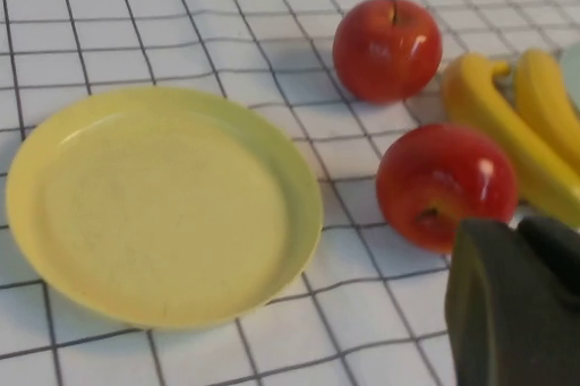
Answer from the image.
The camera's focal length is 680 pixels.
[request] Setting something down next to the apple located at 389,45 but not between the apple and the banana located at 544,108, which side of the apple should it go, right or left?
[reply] left
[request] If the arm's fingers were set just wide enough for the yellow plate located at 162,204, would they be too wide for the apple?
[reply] yes
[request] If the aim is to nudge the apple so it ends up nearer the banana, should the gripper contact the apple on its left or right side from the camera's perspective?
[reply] left
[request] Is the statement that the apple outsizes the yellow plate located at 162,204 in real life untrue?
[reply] yes
